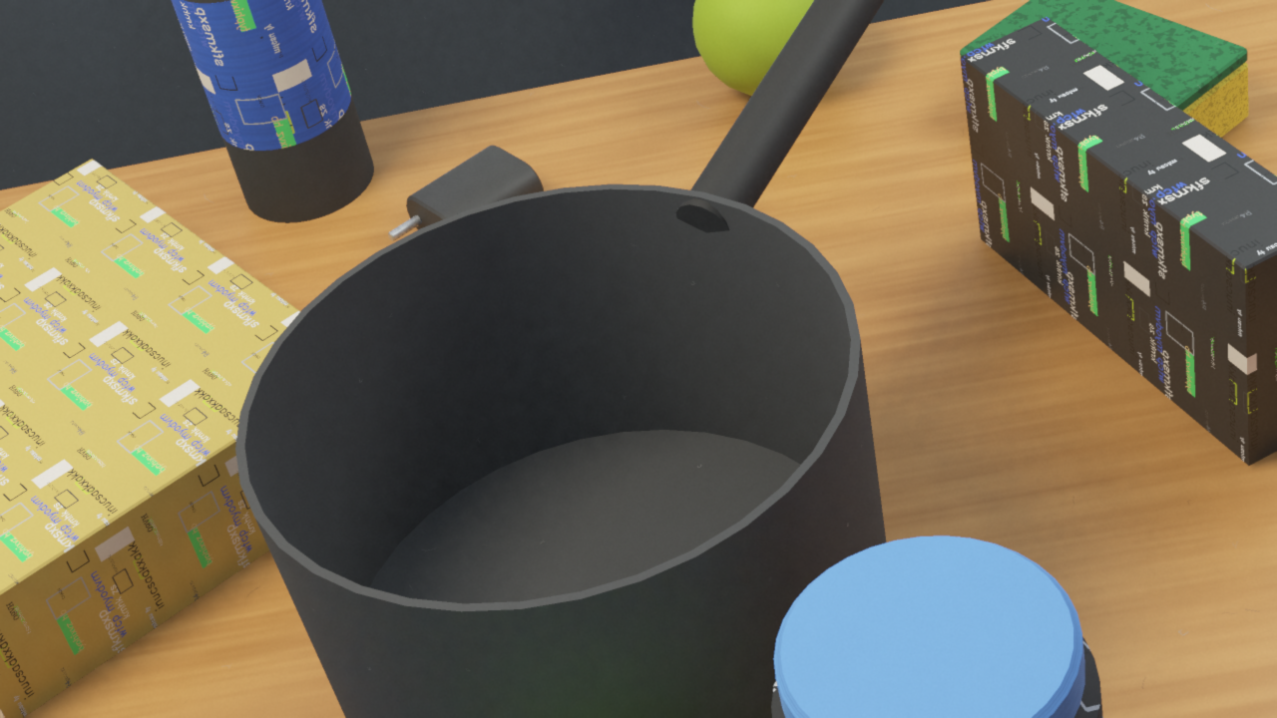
The distance between the lens and the box at [1131, 223] is 79.2 cm.
The distance from the camera to pixel [391, 15] is 283.0 cm.
The distance of the box at [1131, 223] from pixel [125, 74] is about 222.6 cm.
The camera is separated from the pot at [576, 441] by 86.2 cm.
